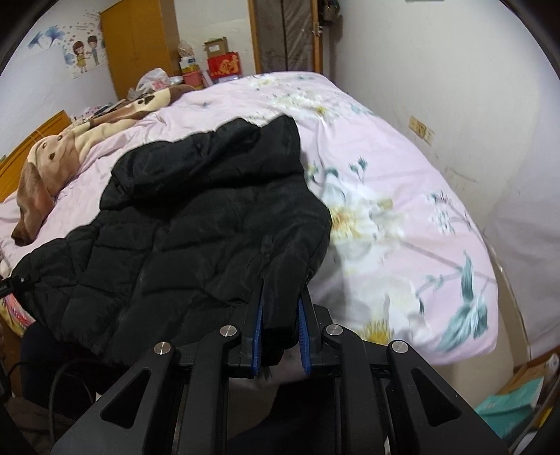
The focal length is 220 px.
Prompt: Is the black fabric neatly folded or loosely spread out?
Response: It is loosely spread out and wrinkled.

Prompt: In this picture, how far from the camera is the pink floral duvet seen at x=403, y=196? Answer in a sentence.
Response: From where the picture was taken, the pink floral duvet seen at x=403, y=196 is about 30.5 cm away.

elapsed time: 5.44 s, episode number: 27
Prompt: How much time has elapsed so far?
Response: The elapsed time is 5.44 s.

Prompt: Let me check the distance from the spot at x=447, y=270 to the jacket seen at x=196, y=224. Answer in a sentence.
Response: The Euclidean distance from the spot at x=447, y=270 to the jacket seen at x=196, y=224 measures 34.9 cm.

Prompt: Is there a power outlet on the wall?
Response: Yes, on the right-hand wall.

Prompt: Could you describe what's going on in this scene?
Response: A bed with a pale, flower-patterned cover fills most of the view, and a large piece of black fabric is draped across it. The black ends of a gripper reach in from the bottom edge, close to the fabric. Behind the bed are some wooden panels, a patterned wall and a few boxes and bags.

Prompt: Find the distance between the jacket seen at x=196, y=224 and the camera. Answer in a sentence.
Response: From the viewpoint of this photo, the jacket seen at x=196, y=224 is 31.2 cm away.

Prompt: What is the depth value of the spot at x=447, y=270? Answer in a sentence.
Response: In camera coordinates, the spot at x=447, y=270 has a depth of 19.3 cm.

